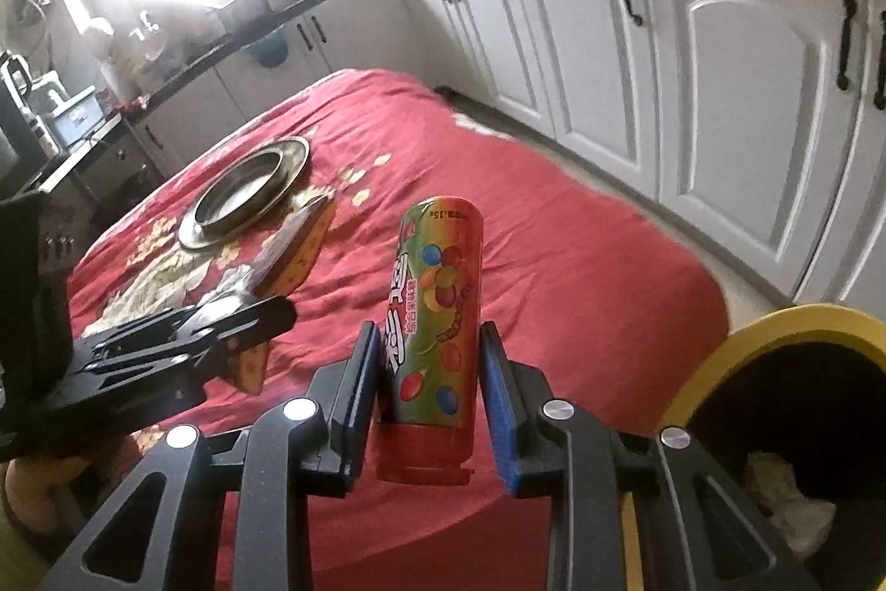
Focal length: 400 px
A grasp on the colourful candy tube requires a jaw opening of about 2.7 cm.
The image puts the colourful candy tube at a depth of 11.0 cm.
